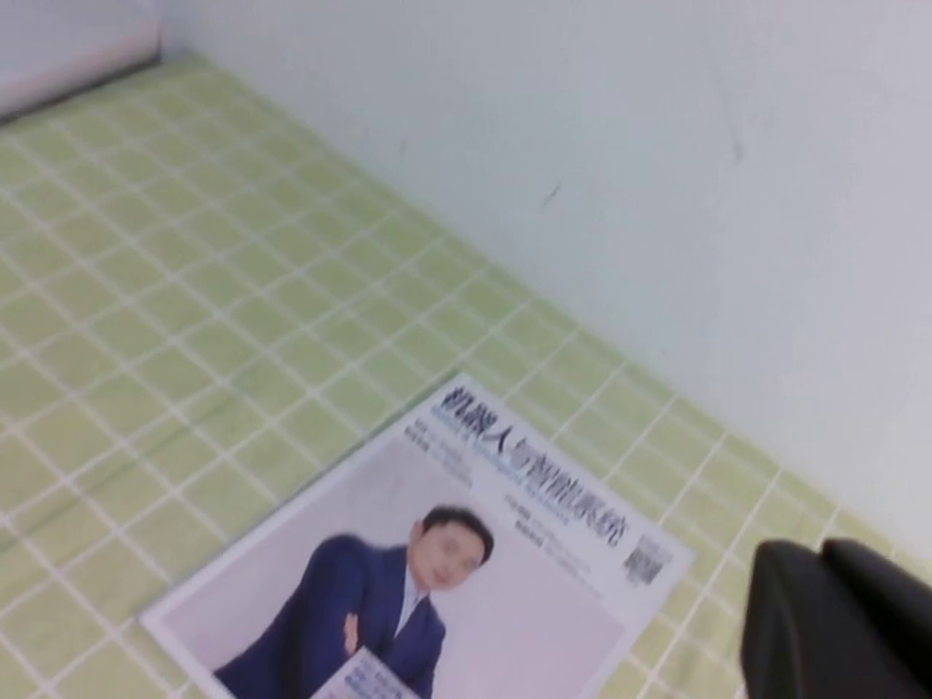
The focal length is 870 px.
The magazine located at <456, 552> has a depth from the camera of 22in.
